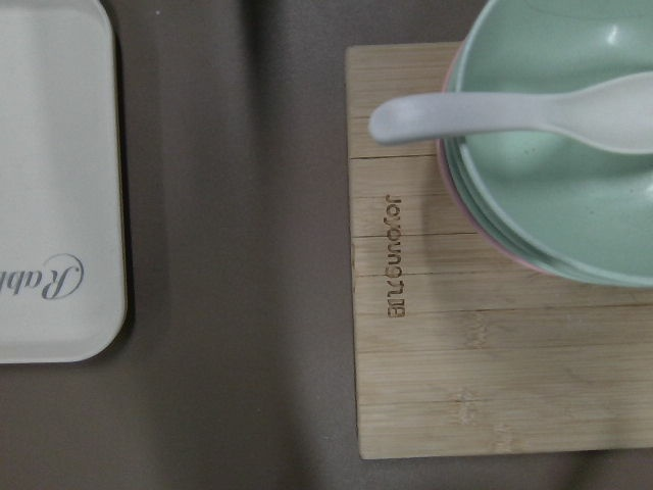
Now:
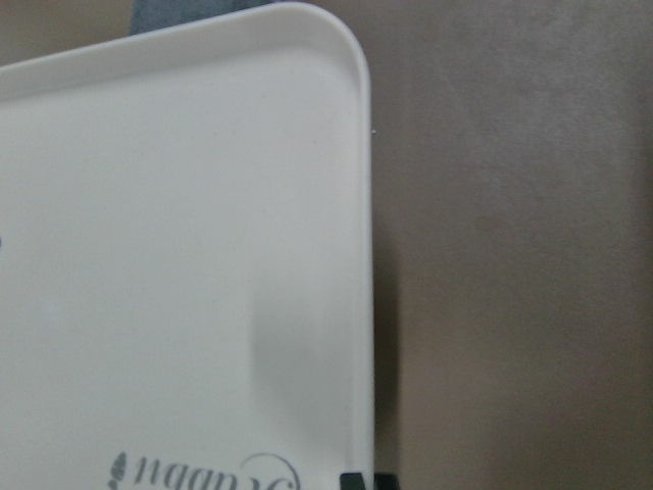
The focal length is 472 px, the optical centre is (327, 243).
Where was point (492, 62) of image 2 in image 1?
out of view
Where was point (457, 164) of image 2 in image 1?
out of view
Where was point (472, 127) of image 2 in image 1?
out of view
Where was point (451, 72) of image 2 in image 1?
out of view
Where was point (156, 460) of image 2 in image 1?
out of view
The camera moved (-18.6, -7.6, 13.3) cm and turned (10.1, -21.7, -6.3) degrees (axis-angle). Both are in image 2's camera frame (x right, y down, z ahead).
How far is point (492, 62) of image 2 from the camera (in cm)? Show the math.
In image 1: out of view, so can't triangulate
Depth by eye ≈ 24.7 cm
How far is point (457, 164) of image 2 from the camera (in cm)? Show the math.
In image 1: out of view, so can't triangulate
Depth by eye ≈ 24.6 cm
